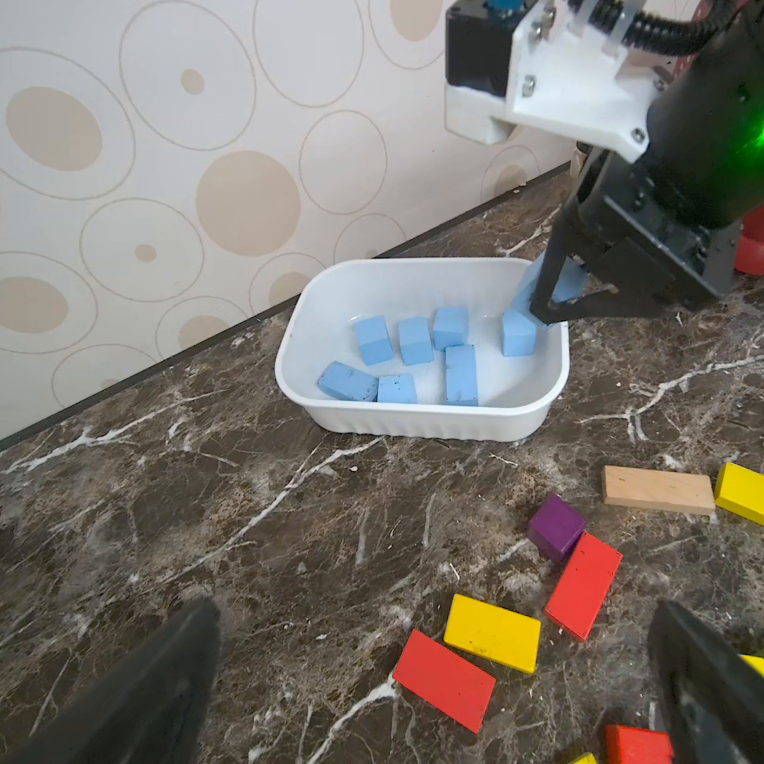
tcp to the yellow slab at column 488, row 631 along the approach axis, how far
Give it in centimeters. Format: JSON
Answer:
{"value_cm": 12.0}
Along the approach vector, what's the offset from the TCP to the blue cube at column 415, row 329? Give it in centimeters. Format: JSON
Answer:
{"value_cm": 33.1}
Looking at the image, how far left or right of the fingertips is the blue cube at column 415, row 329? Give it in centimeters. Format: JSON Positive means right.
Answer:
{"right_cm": -1.8}
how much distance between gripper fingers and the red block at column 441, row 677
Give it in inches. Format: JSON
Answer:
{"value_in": 8.6}
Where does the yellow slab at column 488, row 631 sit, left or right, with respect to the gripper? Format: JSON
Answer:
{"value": "right"}
